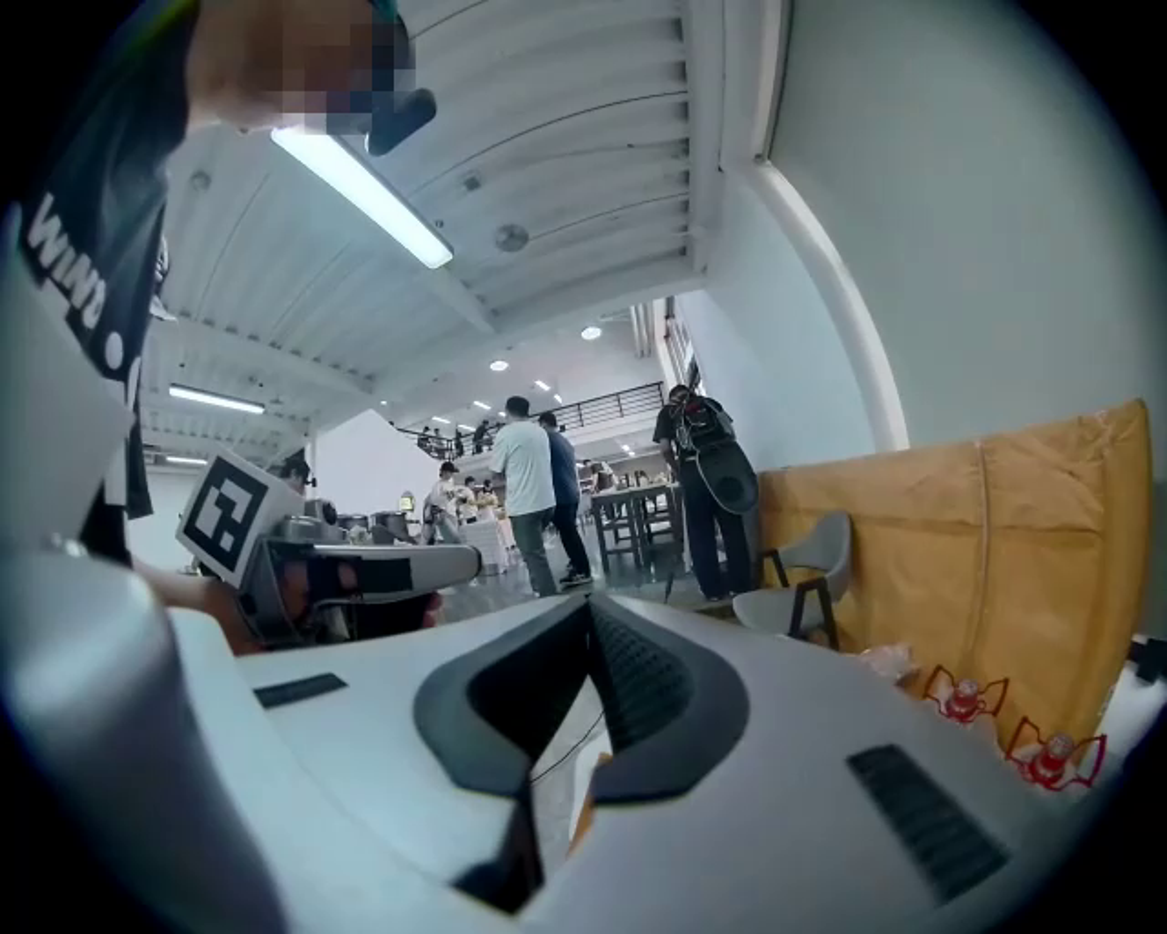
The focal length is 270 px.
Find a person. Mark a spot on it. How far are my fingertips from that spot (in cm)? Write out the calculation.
Where the fingertips would meet: at (567, 588), depth ≈ 10.7 cm
Person: at (526, 478), depth ≈ 187.5 cm
Forward = object depth − fingertip depth = 187.5 − 10.7 = 176.8 cm
Right of the fingertips ≈ -39.7 cm
Down from the fingertips ≈ 8.4 cm
Straight-line distance = √(forward² + right² + down²) = √(176.8² + (-39.7)² + 8.4²) = 181.4 cm
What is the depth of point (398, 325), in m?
2.142
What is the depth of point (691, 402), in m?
1.741
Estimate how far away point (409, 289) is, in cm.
177.8
